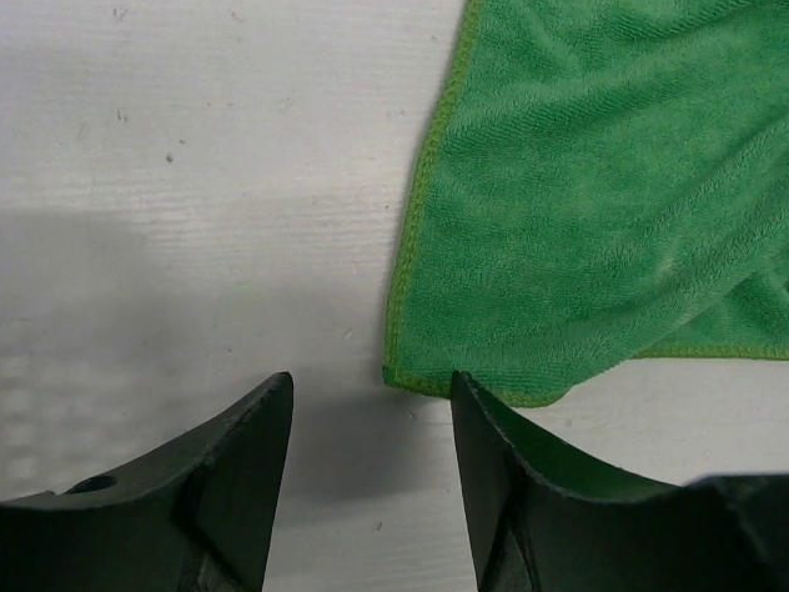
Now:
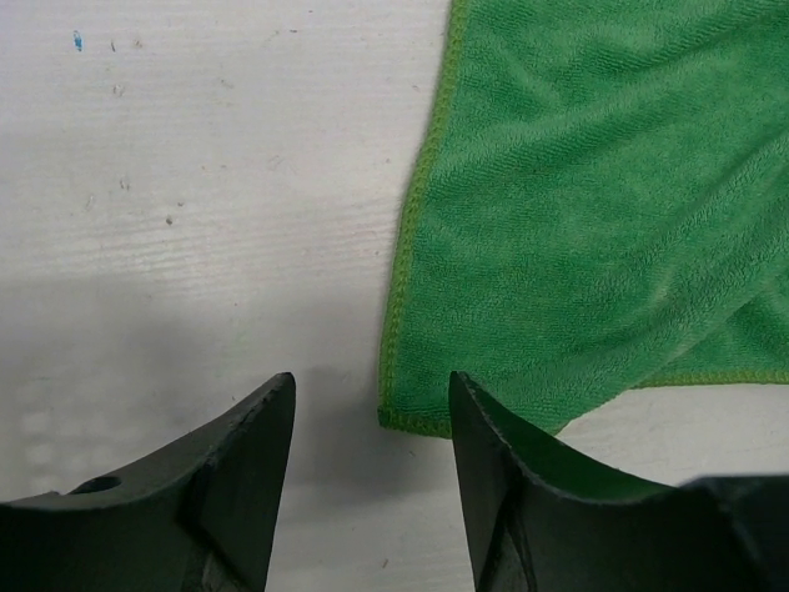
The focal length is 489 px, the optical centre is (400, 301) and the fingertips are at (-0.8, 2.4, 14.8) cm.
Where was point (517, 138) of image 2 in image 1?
[535, 97]
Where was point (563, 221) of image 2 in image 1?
[574, 187]
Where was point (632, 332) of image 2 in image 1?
[637, 301]
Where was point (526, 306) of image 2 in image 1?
[534, 269]
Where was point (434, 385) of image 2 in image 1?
[439, 345]
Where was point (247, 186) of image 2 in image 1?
[255, 127]
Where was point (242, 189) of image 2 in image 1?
[250, 130]
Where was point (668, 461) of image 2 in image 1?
[661, 432]
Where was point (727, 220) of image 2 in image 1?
[732, 194]
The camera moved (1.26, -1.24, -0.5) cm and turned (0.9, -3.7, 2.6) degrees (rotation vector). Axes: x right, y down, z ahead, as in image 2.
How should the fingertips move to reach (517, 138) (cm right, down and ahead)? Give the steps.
Match in image 1: (535, 97)
Lens distortion: small
Corrected for the turn = (535, 97) rotated by (-0.9, 3.7, -2.6) degrees = (559, 95)
Shift in y = 95 − 138 = -43 px
Pixels from centre = 95 − 301 = -206 px
Depth = (focal length × move down − pixels from centre × move ahead) / shift = (489 × (-1.24) − (-206) × (-0.5)) / (-43) = (-606.36 − 103) / (-43) = -709.36 / (-43) = 16.5 cm
Right of the camera = (x − centre x) × depth / focal length = (517 − 400) × 16.5 / 489 = 3.9 cm
Down from the camera = (y − centre y) × depth / focal length = (138 − 301) × 16.5 / 489 = -5.5 cm
From the fingertips = (right, down, depth) − fingertips = (3.9, -5.5, 16.5) − (-0.8, 2.4, 14.8) = (4.7, -7.9, 1.7) cm
Would the fingertips close on that exact spot? no
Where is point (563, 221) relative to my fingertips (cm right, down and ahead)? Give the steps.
Match in image 1: (574, 187)
Lens distortion: small
Corrected for the turn = (574, 187) rotated by (-0.9, 3.7, -2.6) degrees = (604, 184)
Shift in x = 604 − 563 = 41 px
Pixels from centre = 604 − 400 = 204 px
Depth = (focal length × move right − pixels from centre × move ahead) / shift = (489 × 1.26 − 204 × (-0.5)) / 41 = (616.14 − (-102)) / 41 = 718.14 / 41 = 17.5 cm
Right of the camera = (x − centre x) × depth / focal length = (563 − 400) × 17.5 / 489 = 5.8 cm
Down from the camera = (y − centre y) × depth / focal length = (221 − 301) × 17.5 / 489 = -2.9 cm
From the fingertips = (right, down, depth) − fingertips = (5.8, -2.9, 17.5) − (-0.8, 2.4, 14.8) = (6.6, -5.3, 2.7) cm
Would the fingertips close on that exact spot? no
